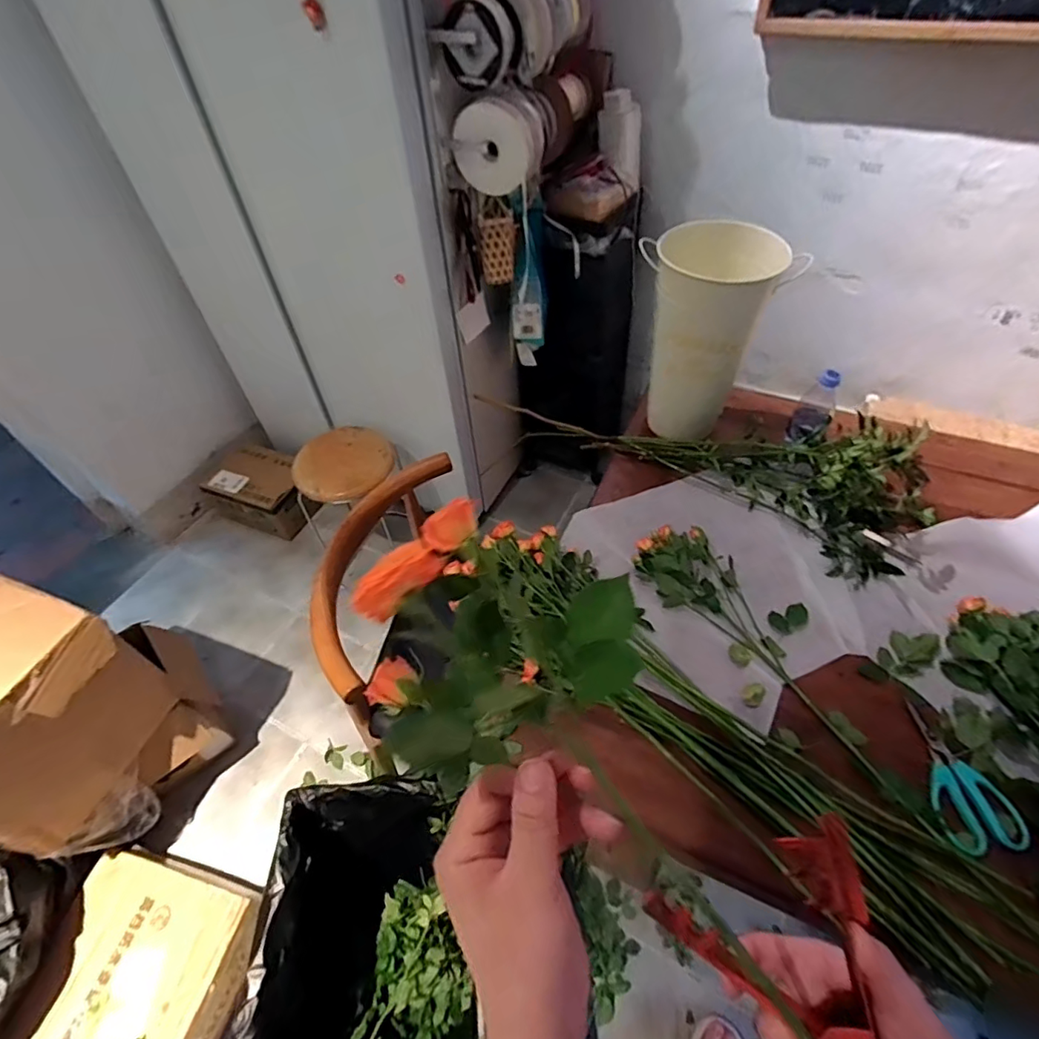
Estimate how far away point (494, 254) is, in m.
1.276
